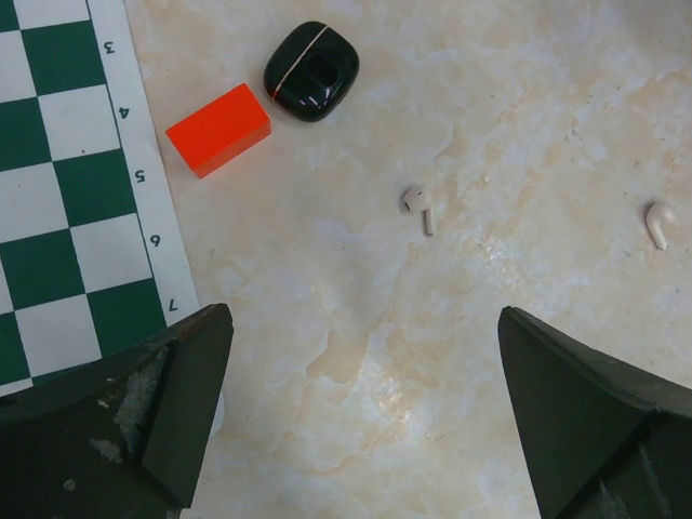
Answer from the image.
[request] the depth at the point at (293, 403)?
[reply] 275 mm
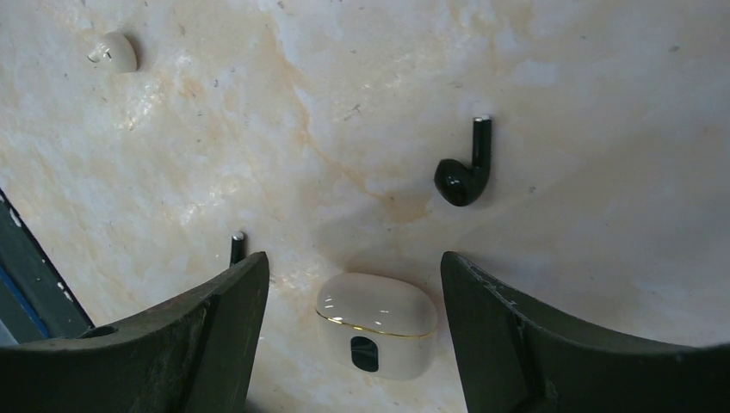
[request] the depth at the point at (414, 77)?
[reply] 132 mm
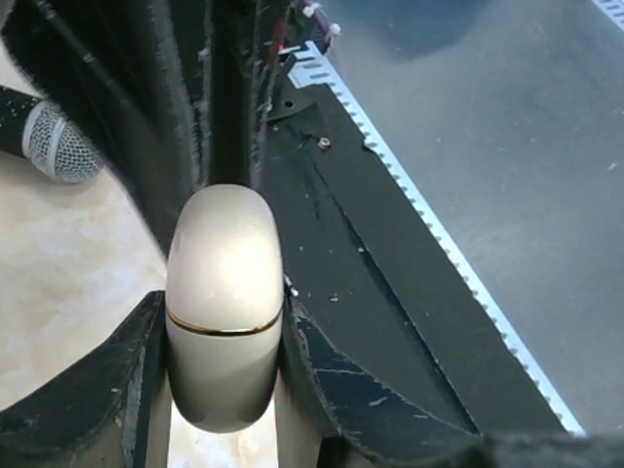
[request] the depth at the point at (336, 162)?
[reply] 445 mm
